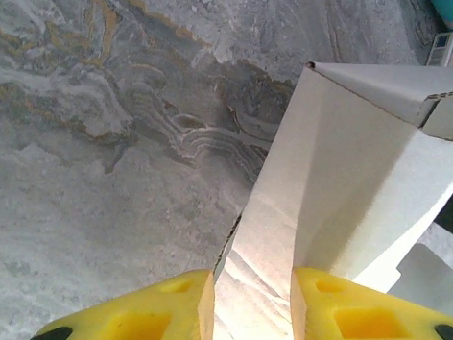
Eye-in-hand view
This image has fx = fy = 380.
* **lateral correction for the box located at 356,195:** Right
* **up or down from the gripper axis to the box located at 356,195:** Up
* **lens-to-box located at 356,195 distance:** 0.09 metres
